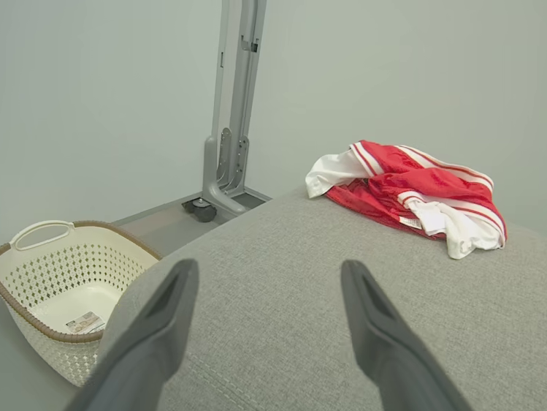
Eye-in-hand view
Question: what depth is the garment at
Tell me briefly.
Answer: From the viewpoint of this photo, the garment is 44.0 centimeters away.

Question: What's the overall length of the garment? Tell me briefly.
Answer: In the real world, the longest dimension of the garment is about 23.4 centimeters.

